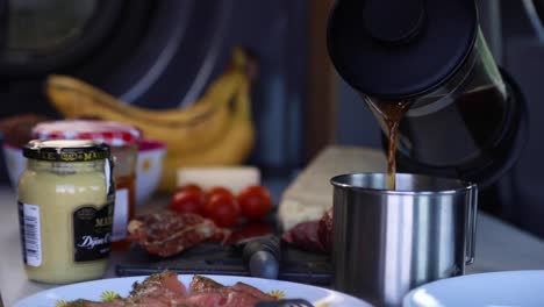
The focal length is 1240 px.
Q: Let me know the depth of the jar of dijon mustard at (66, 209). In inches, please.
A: 33.0 in
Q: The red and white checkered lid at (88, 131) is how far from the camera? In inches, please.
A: 39.2 in
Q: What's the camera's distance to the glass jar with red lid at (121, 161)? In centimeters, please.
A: 96.0 cm
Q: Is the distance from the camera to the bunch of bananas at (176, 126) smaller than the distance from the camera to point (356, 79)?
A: nope
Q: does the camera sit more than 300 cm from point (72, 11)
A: nope
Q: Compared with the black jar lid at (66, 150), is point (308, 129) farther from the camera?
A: yep
